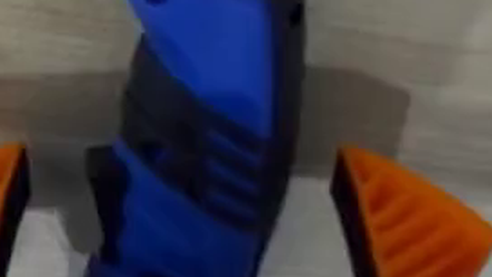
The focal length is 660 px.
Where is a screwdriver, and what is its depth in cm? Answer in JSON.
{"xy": [192, 174], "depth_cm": 17.3}
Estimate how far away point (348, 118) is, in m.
0.208
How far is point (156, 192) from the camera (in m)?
0.177
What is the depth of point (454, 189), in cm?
22.4
